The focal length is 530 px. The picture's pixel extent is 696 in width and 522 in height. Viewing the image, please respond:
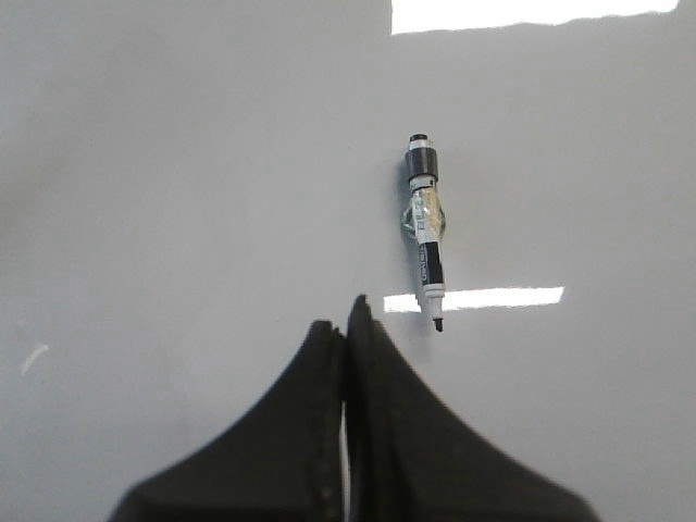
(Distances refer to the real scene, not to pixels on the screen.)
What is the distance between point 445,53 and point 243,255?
0.217 meters

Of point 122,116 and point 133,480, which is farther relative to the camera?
point 122,116

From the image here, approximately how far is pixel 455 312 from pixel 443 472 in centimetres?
31.6

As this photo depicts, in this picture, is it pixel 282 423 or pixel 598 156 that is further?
pixel 598 156

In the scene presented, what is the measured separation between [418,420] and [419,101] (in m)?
0.353

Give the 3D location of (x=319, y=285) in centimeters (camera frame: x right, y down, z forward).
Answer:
(-2.1, 3.4, 37.7)

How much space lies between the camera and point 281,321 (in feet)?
1.219

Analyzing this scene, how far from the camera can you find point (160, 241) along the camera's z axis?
0.383 m

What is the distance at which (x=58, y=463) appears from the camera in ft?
1.156

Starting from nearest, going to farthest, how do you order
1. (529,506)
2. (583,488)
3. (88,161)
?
1. (529,506)
2. (583,488)
3. (88,161)

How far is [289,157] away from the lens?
396 millimetres

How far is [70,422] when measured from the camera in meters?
0.358

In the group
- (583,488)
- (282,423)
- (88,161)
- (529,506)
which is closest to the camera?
(529,506)

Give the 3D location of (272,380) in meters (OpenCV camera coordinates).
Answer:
(-0.052, 0.098, 0.364)

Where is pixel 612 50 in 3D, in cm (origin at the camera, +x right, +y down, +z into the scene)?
(20.2, -14.3, 41.3)

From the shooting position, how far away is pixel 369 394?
0.089m

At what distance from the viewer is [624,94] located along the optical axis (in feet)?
1.330

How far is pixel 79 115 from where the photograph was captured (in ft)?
1.318

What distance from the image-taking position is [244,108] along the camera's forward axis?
40.3 centimetres

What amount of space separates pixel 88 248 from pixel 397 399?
1.157 feet

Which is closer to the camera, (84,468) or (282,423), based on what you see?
(282,423)

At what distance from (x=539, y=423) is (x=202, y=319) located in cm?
23.9

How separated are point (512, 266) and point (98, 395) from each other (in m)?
0.297
